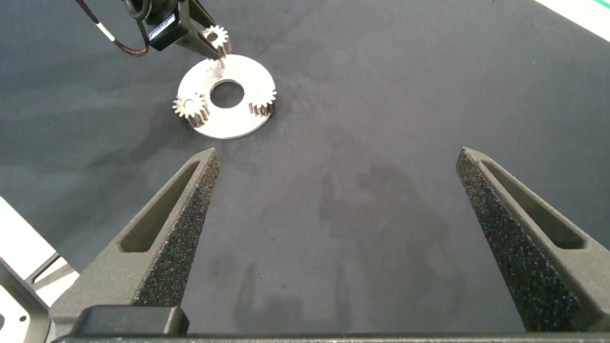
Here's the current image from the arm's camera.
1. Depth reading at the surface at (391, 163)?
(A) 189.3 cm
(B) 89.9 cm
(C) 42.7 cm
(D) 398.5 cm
C
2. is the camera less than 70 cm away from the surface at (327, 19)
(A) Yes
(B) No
A
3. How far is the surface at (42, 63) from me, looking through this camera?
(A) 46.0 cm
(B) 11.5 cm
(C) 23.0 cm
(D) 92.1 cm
A
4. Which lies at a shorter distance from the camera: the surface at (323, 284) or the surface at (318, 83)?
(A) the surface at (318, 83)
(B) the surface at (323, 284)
B
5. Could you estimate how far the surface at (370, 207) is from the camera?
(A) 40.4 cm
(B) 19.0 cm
A
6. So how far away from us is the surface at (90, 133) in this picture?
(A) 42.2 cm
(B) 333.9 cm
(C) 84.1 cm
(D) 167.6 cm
A
